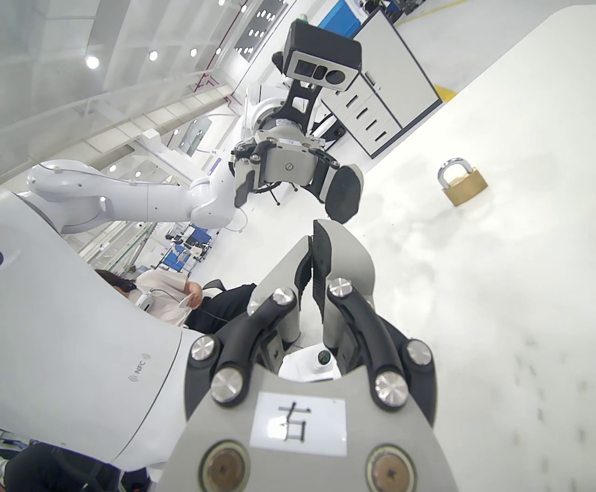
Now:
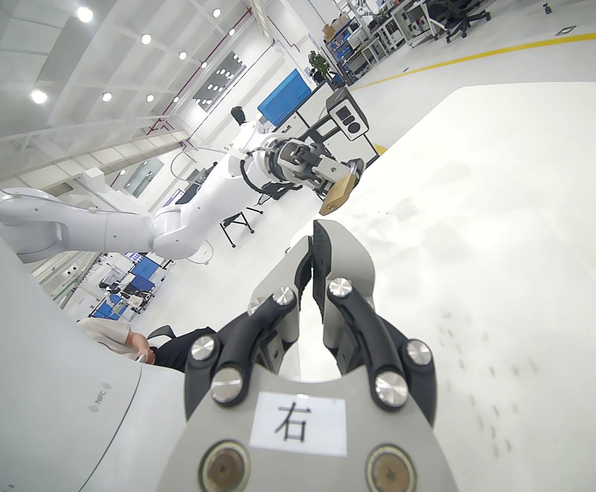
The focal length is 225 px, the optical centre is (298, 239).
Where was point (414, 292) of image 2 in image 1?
[488, 300]
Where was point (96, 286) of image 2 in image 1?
[163, 238]
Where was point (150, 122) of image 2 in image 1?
[195, 79]
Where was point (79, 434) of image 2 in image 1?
[122, 399]
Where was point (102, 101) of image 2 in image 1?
[150, 61]
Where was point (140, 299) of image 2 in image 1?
[200, 249]
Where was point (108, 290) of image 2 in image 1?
[173, 241]
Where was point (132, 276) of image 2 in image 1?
[192, 229]
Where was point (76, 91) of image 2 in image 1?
[124, 52]
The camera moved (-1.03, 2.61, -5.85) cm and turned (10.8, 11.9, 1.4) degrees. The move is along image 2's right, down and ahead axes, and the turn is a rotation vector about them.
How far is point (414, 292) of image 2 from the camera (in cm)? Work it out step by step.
Same point in image 1: (488, 300)
Lens distortion: too large to triangulate
Depth by eye ~ 27.4 cm
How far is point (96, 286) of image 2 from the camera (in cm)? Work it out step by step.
Same point in image 1: (163, 238)
Lens distortion: too large to triangulate
Depth by eye ~ 431.5 cm
